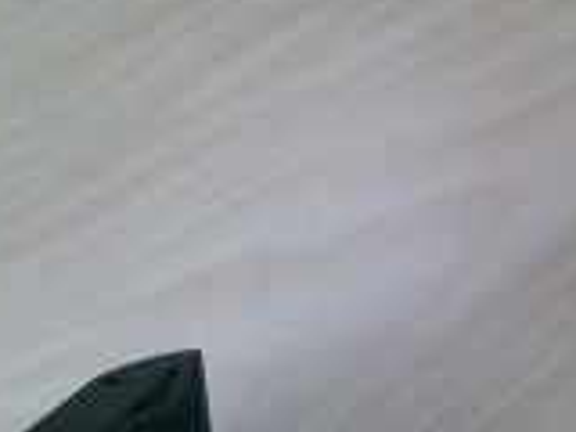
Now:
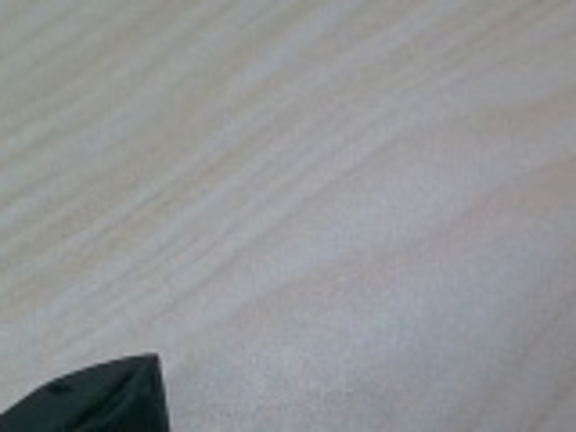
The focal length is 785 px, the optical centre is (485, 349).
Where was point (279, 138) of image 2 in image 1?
[221, 147]
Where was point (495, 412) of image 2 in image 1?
[345, 396]
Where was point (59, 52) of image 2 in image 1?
[57, 47]
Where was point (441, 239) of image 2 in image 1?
[333, 251]
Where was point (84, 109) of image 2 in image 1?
[70, 102]
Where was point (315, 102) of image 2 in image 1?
[256, 119]
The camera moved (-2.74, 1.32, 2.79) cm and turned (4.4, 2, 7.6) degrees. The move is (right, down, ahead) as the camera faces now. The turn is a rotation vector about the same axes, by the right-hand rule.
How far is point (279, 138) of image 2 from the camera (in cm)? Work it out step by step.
Match in image 1: (221, 147)
Lens distortion: small
With the camera's turn undone = (221, 147) rotated by (-4.4, -2, -7.6) degrees = (174, 246)
Disparity in y = 246 - 138 = 108 px
Pixels from centre = 246 - 349 = -103 px
Depth = (focal length × move down - pixels from centre × move ahead) / disparity = (785 × 1.32 - (-103) × 2.79) / 108 = (1036.2 - (-287.37)) / 108 = 1323.57 / 108 = 12.3 cm
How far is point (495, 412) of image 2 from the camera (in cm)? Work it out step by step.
Match in image 1: (345, 396)
Lens distortion: small
With the camera's turn undone = (345, 396) rotated by (-4.4, -2, -7.6) degrees = (327, 478)
Disparity in x = 327 - 495 = -168 px
Pixels from centre = 327 - 485 = -158 px
Depth = (focal length × move right - pixels from centre × move ahead) / disparity = (785 × (-2.74) - (-158) × 2.79) / (-168) = (-2150.9 - (-440.82)) / (-168) = -1710.08 / (-168) = 10.2 cm
